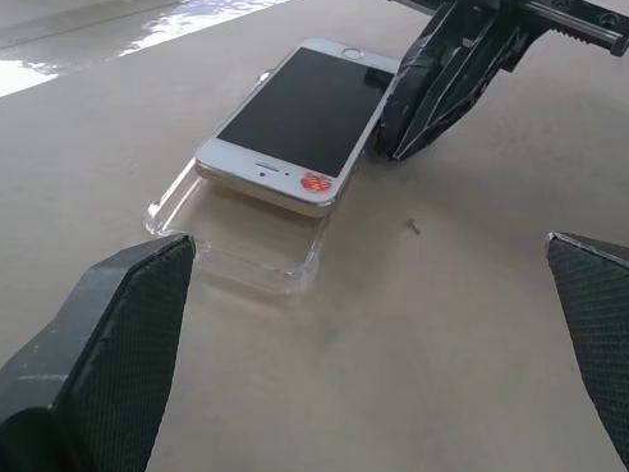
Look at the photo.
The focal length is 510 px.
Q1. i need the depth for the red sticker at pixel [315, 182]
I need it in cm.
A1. 17.3 centimetres

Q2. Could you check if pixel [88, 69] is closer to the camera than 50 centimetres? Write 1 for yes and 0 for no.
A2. 1

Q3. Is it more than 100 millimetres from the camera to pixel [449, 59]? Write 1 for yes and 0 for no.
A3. 1

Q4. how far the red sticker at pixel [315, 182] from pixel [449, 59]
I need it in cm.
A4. 8.0 centimetres

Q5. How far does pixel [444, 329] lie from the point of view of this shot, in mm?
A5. 153 millimetres

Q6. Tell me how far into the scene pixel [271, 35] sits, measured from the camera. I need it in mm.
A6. 274 millimetres

